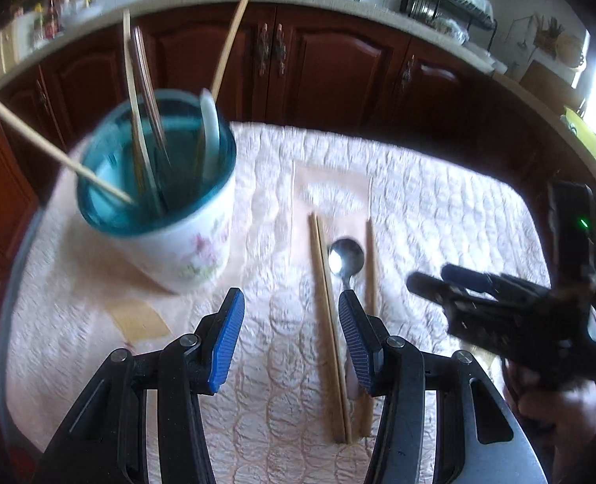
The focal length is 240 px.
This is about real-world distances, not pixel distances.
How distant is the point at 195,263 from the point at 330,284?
12.9 cm

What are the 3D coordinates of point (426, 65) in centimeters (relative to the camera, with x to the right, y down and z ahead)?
(41.7, -55.9, 54.1)

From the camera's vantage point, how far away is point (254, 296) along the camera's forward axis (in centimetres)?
21.2

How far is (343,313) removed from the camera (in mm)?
116

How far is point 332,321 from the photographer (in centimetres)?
21.0

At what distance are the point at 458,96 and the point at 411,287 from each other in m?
0.880

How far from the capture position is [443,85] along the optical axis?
23.37 inches

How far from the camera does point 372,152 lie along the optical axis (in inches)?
11.51

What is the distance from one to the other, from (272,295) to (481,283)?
0.634 feet

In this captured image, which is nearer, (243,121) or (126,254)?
(126,254)

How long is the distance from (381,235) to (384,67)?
61.2cm

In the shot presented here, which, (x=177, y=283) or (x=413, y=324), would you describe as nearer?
(x=177, y=283)

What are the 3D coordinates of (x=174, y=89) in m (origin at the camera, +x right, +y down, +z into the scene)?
(-0.355, -0.444, 0.538)

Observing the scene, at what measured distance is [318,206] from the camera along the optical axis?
0.920ft

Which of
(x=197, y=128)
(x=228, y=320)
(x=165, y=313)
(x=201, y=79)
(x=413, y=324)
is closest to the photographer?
(x=228, y=320)

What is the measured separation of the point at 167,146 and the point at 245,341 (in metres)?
0.176

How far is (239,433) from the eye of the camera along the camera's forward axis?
5.57 inches

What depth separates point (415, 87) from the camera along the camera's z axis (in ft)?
2.004

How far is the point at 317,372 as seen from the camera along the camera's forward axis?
0.596 feet

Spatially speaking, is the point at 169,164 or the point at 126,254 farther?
the point at 169,164

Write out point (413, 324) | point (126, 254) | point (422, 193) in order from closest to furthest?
1. point (126, 254)
2. point (413, 324)
3. point (422, 193)

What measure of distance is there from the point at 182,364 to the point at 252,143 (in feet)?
0.859

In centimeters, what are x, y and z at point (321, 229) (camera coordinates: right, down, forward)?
(2.5, -1.4, 26.4)
